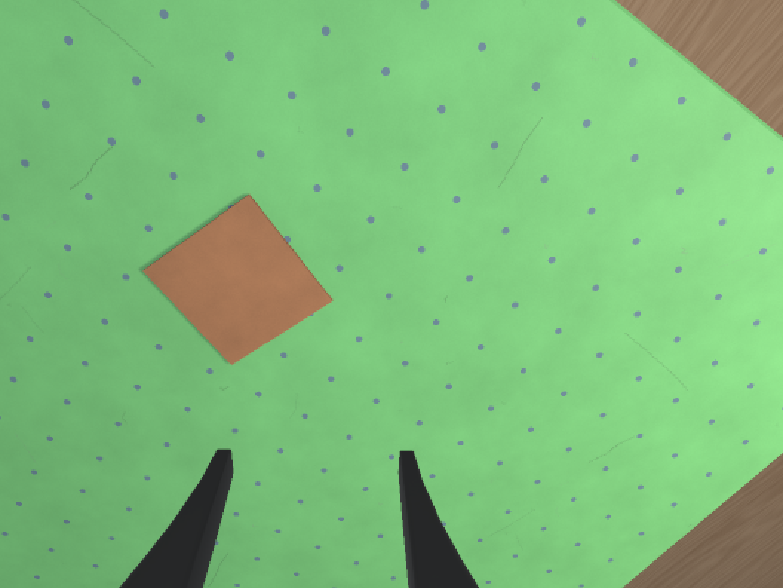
Question: how much to nudge the hand left or right for the tile
Answer in cm. Positive means right.
Answer: -5.9

Question: how much to nudge the hand left or right for the spot at (x=33, y=159)
Answer in cm. Positive means right.
Answer: -16.3

Question: how much to nudge the hand left or right for the spot at (x=642, y=270)
Answer in cm. Use signs: + is right.
Answer: 18.4

Question: how much to nudge the hand left or right for the spot at (x=534, y=587)
Answer in cm. Positive means right.
Answer: 15.6

Question: How much do I need to move up or down, in my own frame, to center the gripper on the spot at (x=33, y=159)? Answer in cm. Count down as positive.
Answer: -4.6

Question: Estimate the distance from the camera to the spot at (x=642, y=270). Answer in cm.
Answer: 34.6

Question: distance from camera to the tile? Answer in cm.
Answer: 34.0

